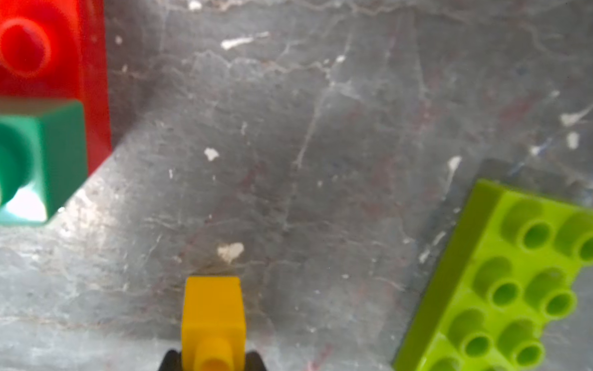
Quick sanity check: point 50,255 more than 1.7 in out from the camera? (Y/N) Y
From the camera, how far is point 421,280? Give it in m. Roughly 0.116 m from the viewpoint.
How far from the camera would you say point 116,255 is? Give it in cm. Maybe 8.7 cm.
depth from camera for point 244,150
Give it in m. The depth is 0.087 m.
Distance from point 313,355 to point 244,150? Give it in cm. Straight line: 6.9 cm.
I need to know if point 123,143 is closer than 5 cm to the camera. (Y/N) N
